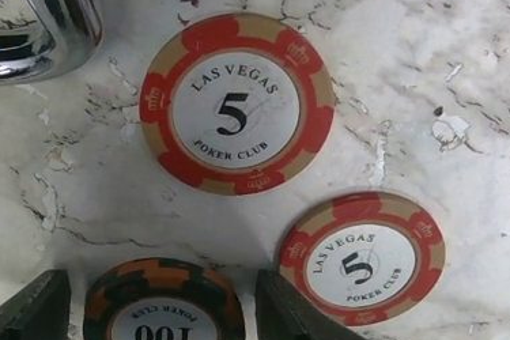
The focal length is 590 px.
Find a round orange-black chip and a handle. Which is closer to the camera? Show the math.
Round orange-black chip: pixel (163, 328), depth ≈ 14.8 cm
Handle: pixel (27, 56), depth ≈ 10.8 cm
Compare the depths: 10.8 < 14.8
Closer: handle
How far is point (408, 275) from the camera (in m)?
0.146
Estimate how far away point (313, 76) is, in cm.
11.7
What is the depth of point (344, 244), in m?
0.141
